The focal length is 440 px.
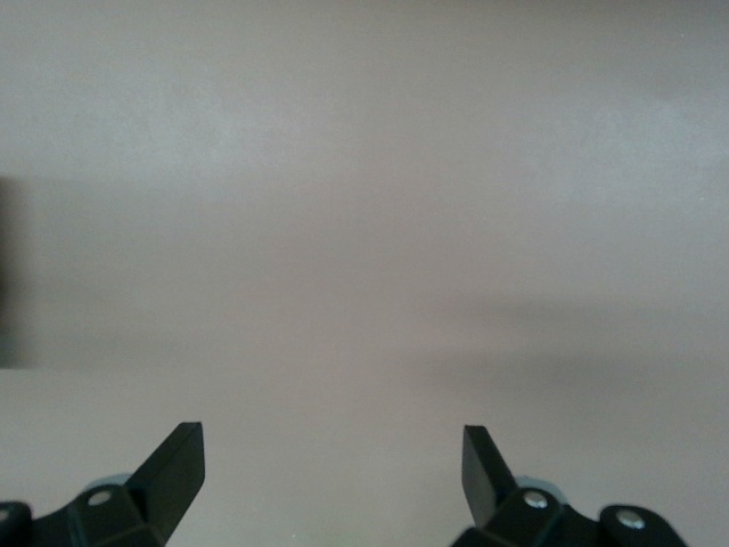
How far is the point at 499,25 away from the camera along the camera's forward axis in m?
0.510

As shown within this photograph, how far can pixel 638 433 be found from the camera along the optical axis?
599mm

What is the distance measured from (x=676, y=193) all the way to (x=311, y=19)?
0.490 metres

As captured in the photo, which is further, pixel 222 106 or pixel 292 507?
pixel 292 507

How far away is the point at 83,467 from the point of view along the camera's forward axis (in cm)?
61.5

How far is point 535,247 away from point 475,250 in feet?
0.251

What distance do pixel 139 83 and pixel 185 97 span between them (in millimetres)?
56

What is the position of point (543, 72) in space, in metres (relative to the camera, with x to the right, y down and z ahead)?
(0.209, -0.240, 0.518)

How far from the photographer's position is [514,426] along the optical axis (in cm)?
59.9

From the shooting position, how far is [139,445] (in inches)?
23.95

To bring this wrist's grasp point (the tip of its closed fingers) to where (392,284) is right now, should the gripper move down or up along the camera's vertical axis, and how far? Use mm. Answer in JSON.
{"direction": "up", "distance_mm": 48}

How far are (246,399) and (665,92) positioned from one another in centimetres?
65.1

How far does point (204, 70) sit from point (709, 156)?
62.0 centimetres

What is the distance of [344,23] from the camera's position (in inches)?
20.11

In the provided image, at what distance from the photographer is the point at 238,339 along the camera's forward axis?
579 mm

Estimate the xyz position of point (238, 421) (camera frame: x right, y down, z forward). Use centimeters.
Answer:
(-17.6, 19.9, 60.0)

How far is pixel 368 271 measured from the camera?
0.562 meters

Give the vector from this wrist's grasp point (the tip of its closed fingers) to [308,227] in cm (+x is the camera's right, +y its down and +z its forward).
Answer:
(-6.3, -12.0, 38.9)

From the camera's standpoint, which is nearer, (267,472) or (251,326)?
(251,326)

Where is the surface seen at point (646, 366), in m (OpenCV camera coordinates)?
(0.372, 0.121, 0.582)

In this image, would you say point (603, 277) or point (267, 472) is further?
point (267, 472)

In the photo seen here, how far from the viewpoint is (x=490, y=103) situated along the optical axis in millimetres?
525

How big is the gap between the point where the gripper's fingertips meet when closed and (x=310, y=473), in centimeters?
50.4

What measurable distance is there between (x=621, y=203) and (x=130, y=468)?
74.7 cm

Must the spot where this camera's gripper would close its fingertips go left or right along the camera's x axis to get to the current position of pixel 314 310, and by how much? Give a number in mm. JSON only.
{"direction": "left", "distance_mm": 57}
